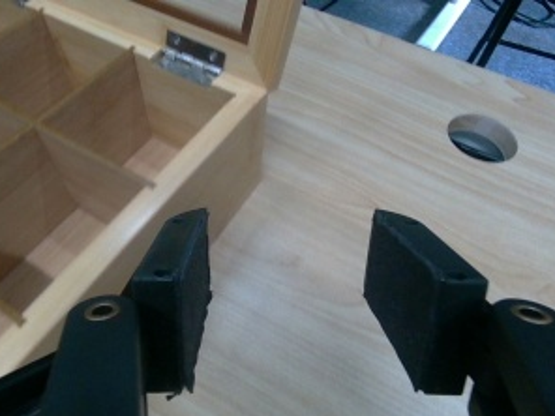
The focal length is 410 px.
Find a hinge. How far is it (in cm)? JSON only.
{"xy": [186, 59], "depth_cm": 21.7}
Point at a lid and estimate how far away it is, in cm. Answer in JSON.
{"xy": [250, 34], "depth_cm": 19.6}
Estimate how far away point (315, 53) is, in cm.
34.4
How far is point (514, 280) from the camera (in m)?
0.230
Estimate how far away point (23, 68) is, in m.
0.244
